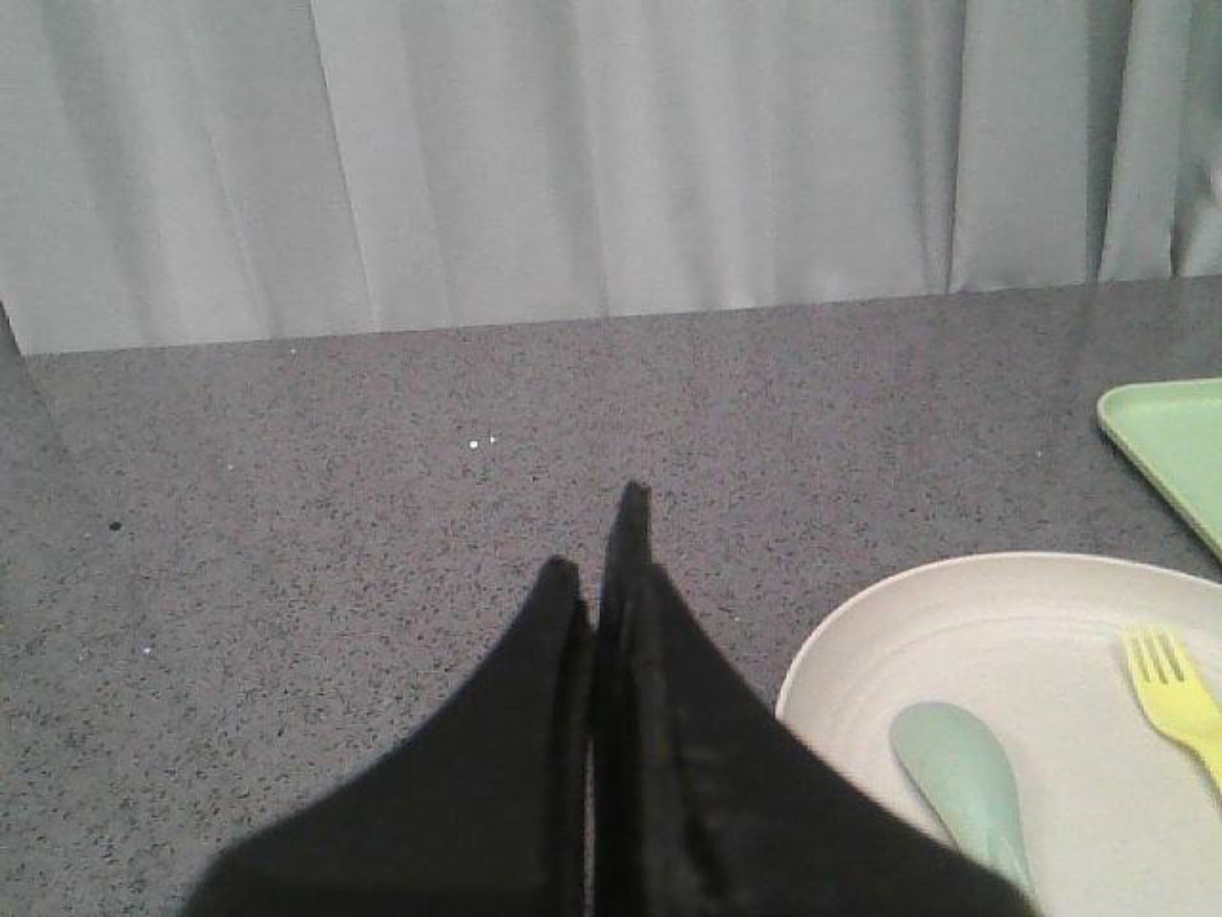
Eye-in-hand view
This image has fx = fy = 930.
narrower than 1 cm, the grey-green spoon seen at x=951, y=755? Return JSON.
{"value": false}

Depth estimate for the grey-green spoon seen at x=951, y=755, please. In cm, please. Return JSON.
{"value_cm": 33.3}

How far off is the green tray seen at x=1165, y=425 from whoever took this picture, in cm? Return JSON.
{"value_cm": 52.1}

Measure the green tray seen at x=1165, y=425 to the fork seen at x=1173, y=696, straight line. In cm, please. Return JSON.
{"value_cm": 21.7}

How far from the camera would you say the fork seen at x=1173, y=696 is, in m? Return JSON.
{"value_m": 0.354}

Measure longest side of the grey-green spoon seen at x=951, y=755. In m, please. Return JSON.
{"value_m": 0.066}

